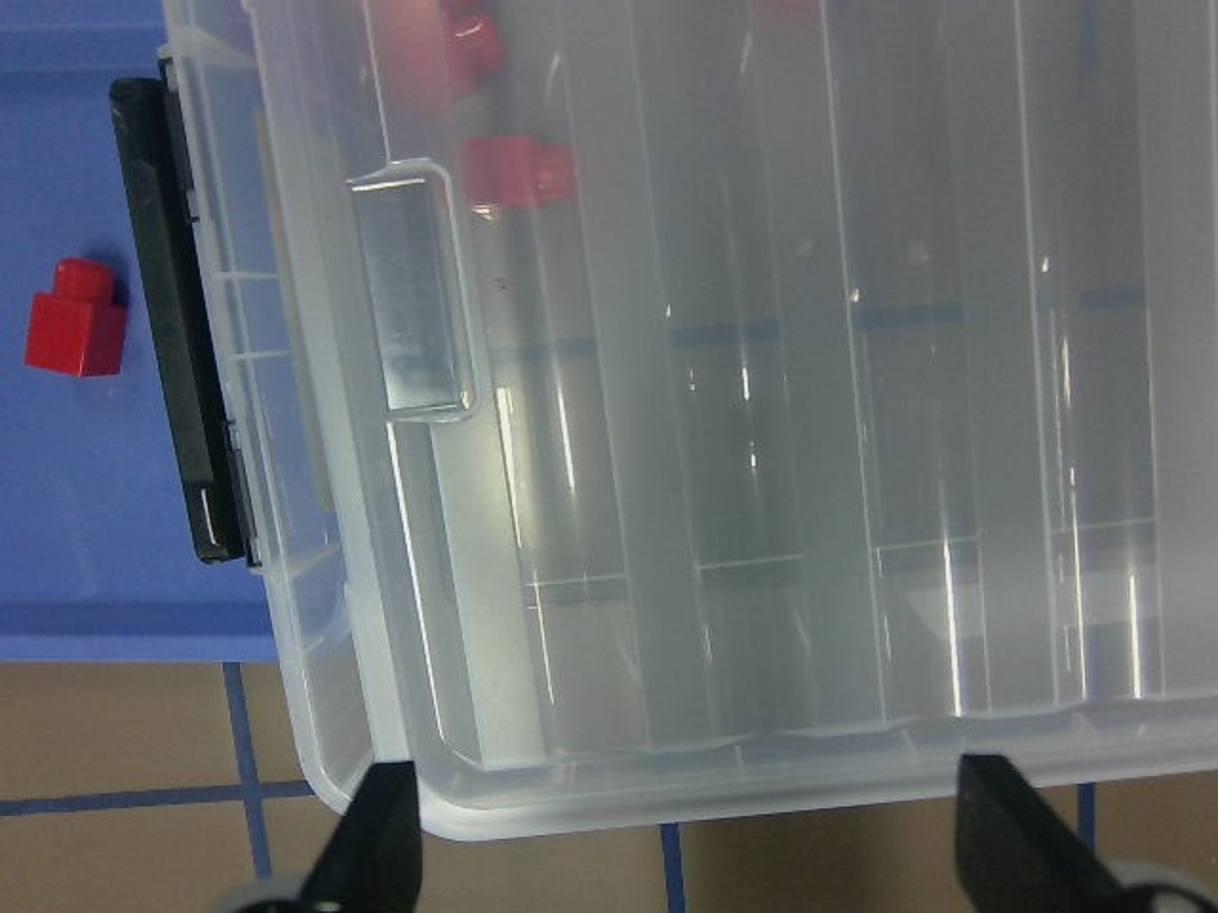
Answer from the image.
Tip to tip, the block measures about 59 mm.
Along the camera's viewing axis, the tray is 485 mm out.
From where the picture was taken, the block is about 438 mm away.
